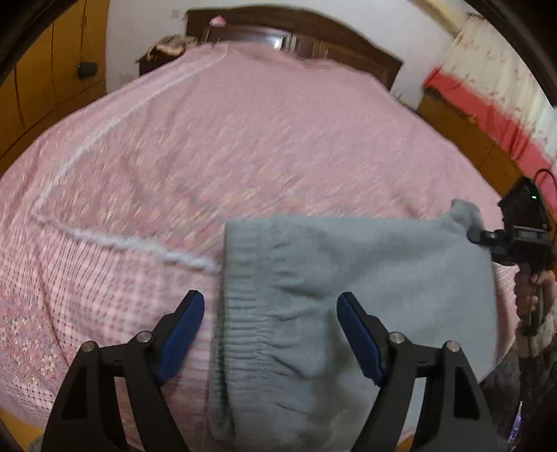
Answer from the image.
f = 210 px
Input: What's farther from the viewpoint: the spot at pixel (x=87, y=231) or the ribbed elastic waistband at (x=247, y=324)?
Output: I'd go with the spot at pixel (x=87, y=231).
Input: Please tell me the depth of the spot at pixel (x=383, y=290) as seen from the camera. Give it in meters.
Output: Roughly 0.140 meters.
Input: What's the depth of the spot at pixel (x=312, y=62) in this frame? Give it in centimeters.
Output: Somewhere near 115.1 centimeters.
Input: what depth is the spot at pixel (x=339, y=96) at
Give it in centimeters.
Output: Maybe 59.6 centimeters.
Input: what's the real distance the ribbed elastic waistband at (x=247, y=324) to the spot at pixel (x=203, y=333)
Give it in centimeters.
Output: roughly 3.1 centimeters
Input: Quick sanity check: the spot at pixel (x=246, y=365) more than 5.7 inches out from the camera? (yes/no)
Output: no
